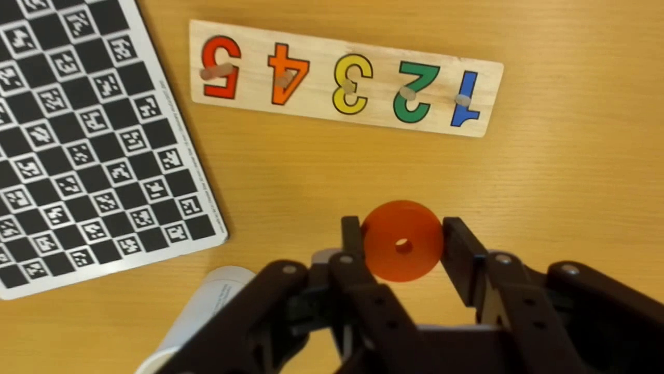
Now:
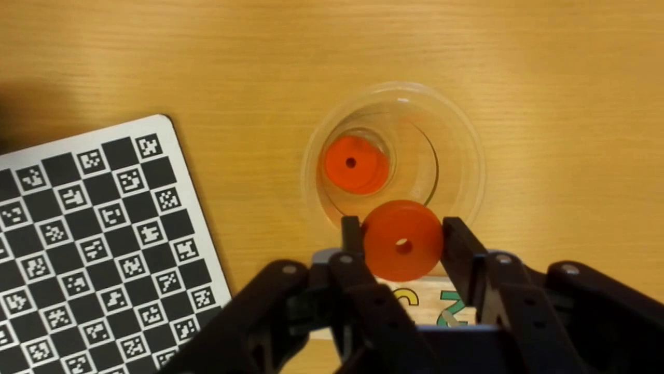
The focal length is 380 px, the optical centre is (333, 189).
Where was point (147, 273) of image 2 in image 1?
[54, 12]
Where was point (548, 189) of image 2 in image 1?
out of view
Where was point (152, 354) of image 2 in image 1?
[75, 113]
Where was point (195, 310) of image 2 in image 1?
[116, 66]
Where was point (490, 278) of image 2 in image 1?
on the gripper
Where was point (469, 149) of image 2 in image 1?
out of view
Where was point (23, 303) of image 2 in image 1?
out of view
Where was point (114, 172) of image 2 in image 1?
out of view
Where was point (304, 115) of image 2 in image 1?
out of view
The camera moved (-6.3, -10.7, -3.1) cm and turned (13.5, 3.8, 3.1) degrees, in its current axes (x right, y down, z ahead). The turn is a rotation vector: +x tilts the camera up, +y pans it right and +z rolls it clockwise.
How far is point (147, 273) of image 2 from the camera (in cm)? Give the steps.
Same point in image 1: (54, 12)
Lens distortion: small
With the camera's turn undone = (54, 12) rotated by (-13.5, -3.8, -3.1) degrees = (29, 121)
Parallax in y = 121 - 273 = -152 px
Pixels from centre = 121 - 189 = -68 px
Depth = (focal length · move down - pixels from centre · move ahead) / parallax = (380 · (-10.7) - (-68) · (-3.1)) / (-152) = (-4066 - 210.8) / (-152) = -4276.8 / (-152) = 28.1 cm
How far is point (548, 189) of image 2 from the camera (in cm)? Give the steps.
Same point in image 1: out of view, so can't triangulate
Depth by eye ≈ 31.7 cm
